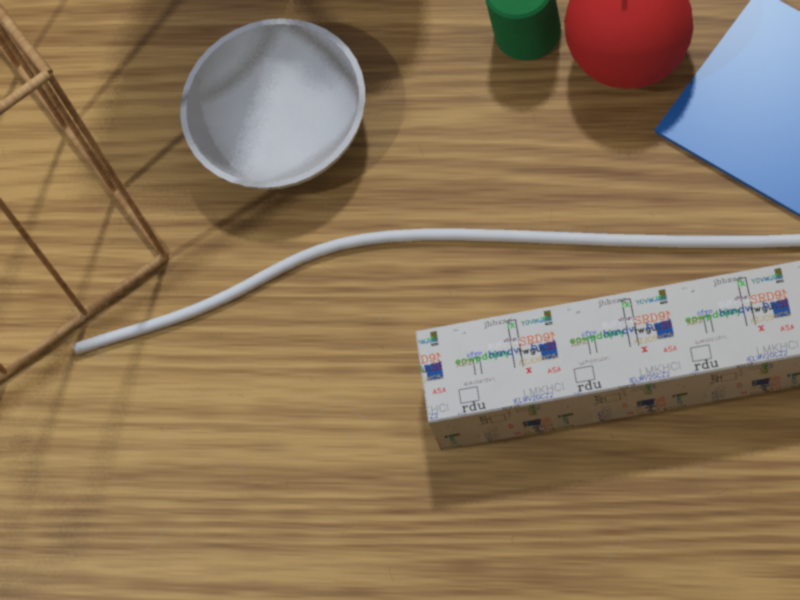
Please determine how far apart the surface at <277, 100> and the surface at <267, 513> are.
roughly 213 millimetres
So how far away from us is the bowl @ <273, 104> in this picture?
roughly 1144 millimetres
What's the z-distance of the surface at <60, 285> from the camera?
roughly 1080 millimetres
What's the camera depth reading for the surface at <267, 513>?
roughly 1068 millimetres
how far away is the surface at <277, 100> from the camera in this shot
roughly 1145 millimetres
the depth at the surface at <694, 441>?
roughly 1049 millimetres
